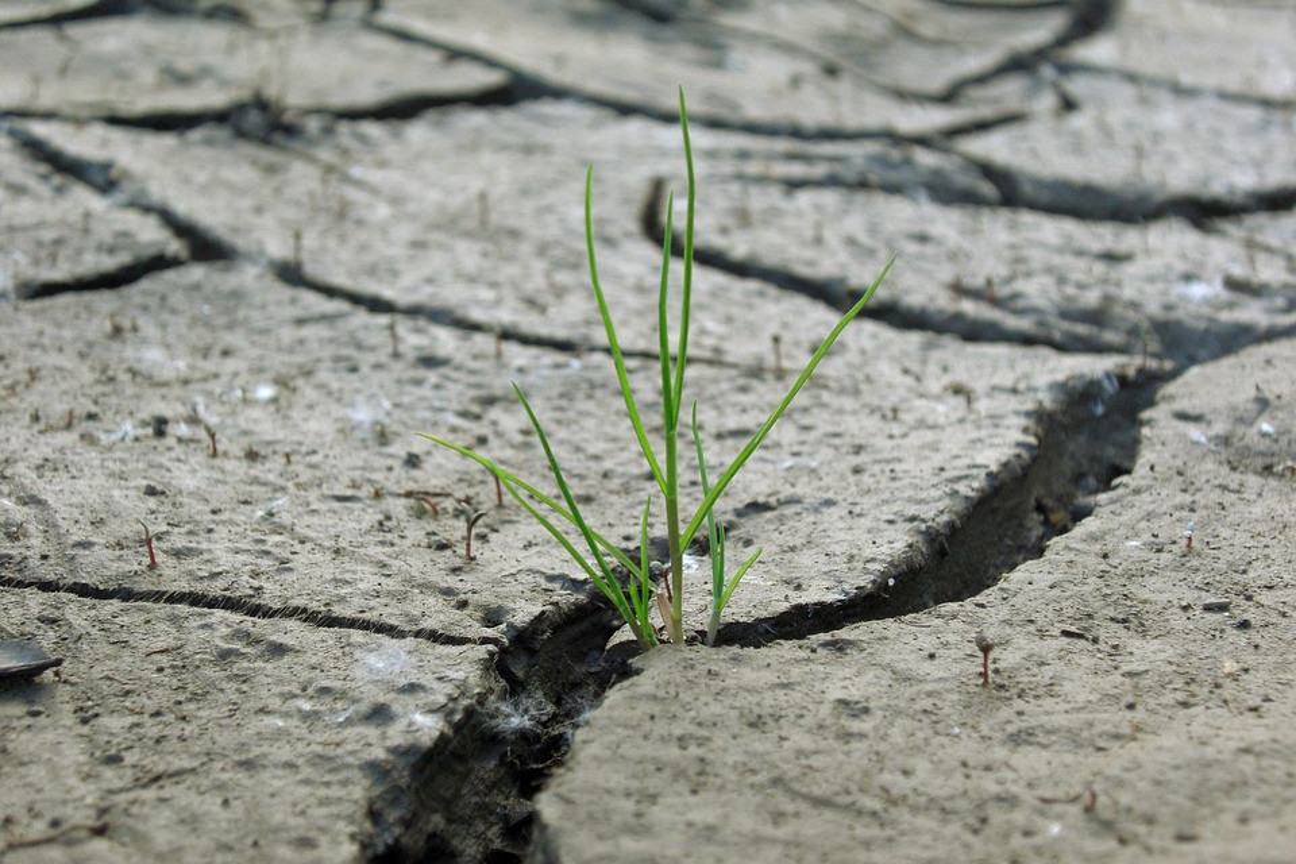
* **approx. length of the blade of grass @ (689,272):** 7.7 centimetres.
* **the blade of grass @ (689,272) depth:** 42.2 centimetres.
